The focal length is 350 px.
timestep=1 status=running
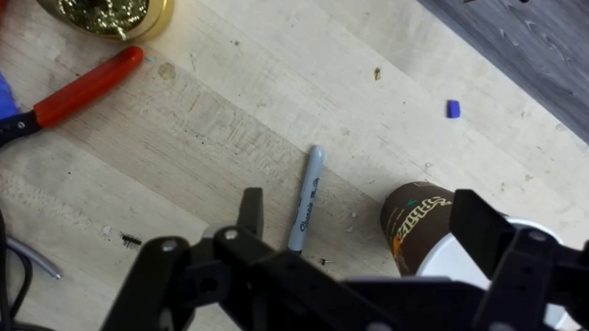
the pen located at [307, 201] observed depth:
27.3 centimetres
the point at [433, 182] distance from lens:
28.8 centimetres
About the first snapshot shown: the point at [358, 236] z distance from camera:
29.5 centimetres
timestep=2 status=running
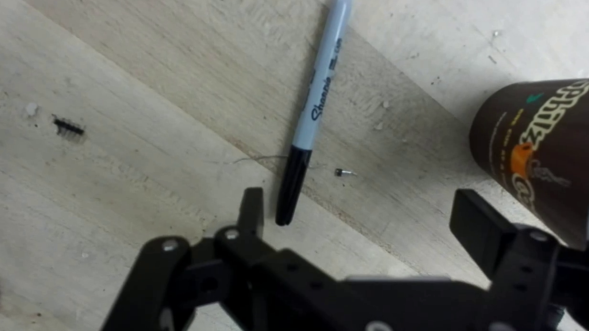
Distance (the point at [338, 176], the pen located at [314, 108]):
4.8 centimetres
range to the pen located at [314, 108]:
19.3 centimetres
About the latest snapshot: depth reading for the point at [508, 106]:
18.0 centimetres
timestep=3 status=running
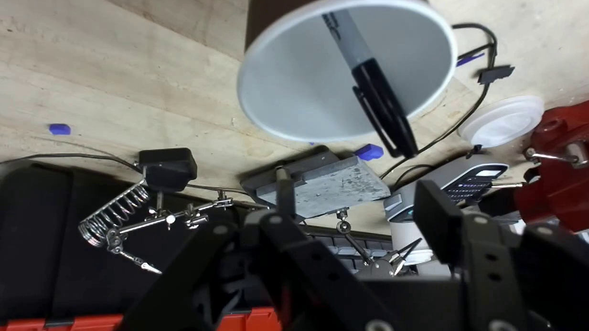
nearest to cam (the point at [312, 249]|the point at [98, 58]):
the point at [312, 249]
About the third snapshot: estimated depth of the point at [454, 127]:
43.6 centimetres
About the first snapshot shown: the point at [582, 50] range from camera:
121.9 centimetres
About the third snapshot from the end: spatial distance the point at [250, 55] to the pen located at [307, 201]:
11.9 centimetres
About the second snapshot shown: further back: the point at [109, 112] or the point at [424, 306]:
the point at [109, 112]
